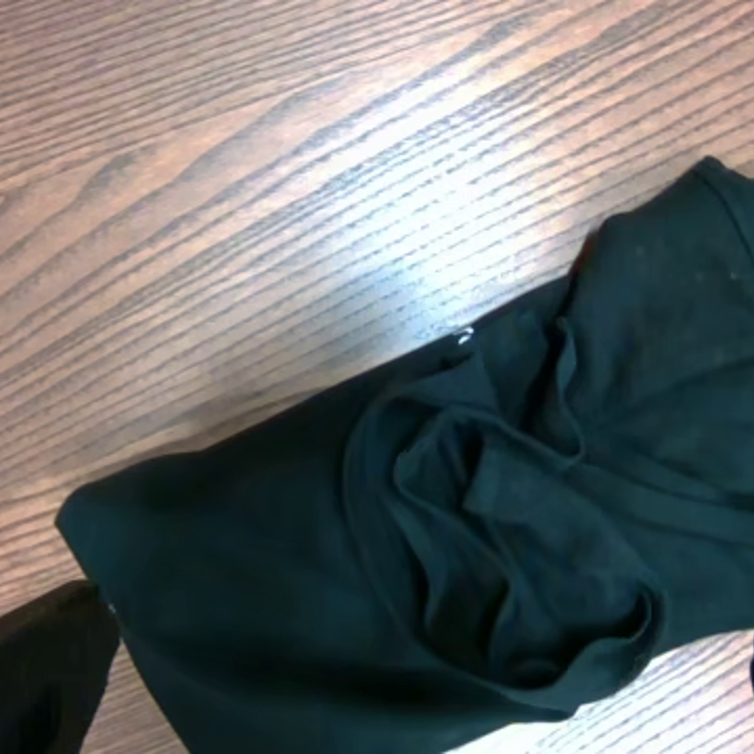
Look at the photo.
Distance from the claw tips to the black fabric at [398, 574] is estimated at 175 millimetres.
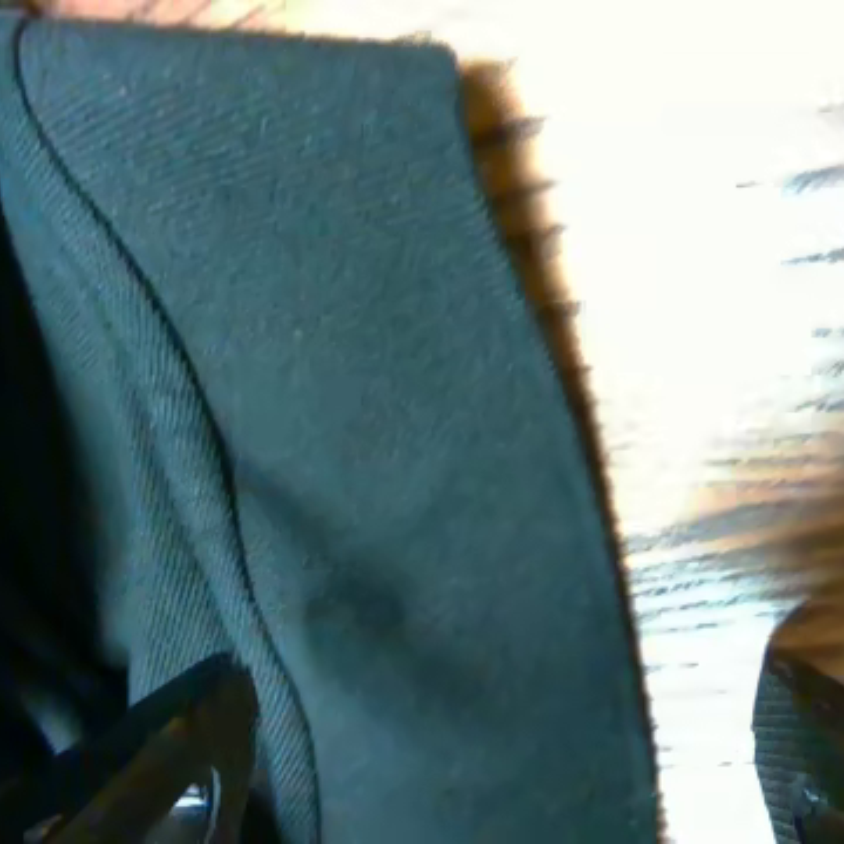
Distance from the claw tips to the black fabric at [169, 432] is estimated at 58 millimetres.
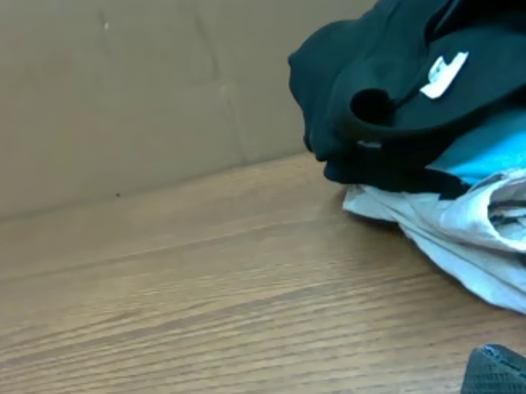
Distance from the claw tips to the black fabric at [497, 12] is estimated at 301 millimetres.
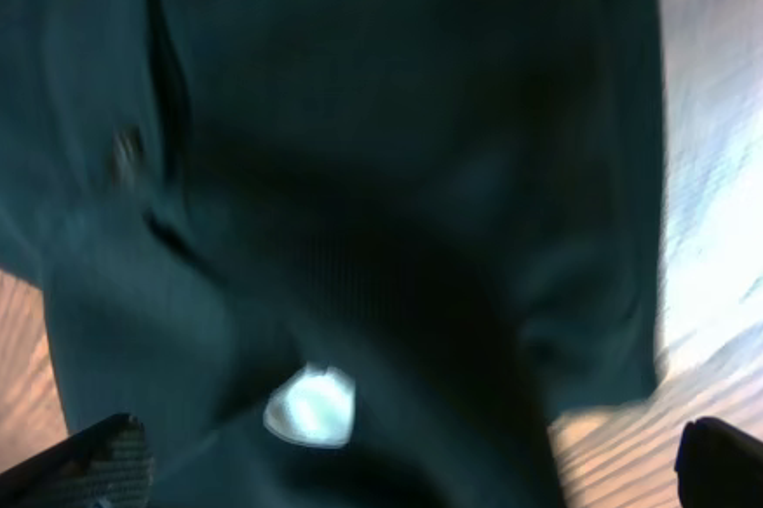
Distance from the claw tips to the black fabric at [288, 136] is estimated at 119 millimetres.
